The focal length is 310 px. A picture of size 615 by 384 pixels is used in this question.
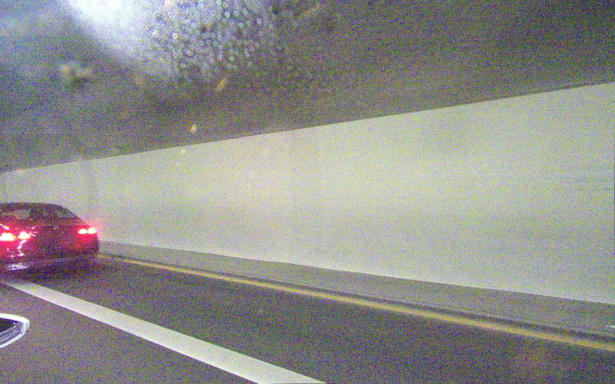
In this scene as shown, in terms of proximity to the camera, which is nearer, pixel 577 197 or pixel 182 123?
pixel 577 197

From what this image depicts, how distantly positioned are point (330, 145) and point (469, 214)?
9.78 ft

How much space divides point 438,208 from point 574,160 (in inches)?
80.6

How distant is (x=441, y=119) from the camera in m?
5.54

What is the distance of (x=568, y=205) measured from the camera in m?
4.78

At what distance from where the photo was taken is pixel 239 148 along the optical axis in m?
8.12

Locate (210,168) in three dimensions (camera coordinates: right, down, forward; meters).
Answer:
(-2.74, -0.80, 8.87)

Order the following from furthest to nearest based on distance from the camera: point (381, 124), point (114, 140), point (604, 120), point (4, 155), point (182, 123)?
point (4, 155), point (114, 140), point (182, 123), point (381, 124), point (604, 120)

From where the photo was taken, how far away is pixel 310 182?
284 inches

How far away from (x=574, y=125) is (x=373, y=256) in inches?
148

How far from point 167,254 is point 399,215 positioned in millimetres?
6365

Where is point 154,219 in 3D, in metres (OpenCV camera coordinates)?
(-5.01, 0.66, 10.30)

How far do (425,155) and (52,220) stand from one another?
7.06 meters

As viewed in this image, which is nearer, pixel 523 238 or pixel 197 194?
pixel 523 238

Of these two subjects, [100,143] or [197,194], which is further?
[100,143]

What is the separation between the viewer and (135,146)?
1038cm

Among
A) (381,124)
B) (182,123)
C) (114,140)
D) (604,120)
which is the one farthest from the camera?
(114,140)

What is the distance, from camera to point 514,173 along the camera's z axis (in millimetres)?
5134

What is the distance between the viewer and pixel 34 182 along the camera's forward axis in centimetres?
1565

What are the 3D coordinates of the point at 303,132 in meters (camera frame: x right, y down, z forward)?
(-0.10, -1.40, 7.05)

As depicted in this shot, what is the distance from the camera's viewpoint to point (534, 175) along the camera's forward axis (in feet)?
16.4

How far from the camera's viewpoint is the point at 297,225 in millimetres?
7351

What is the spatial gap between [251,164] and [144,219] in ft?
16.5
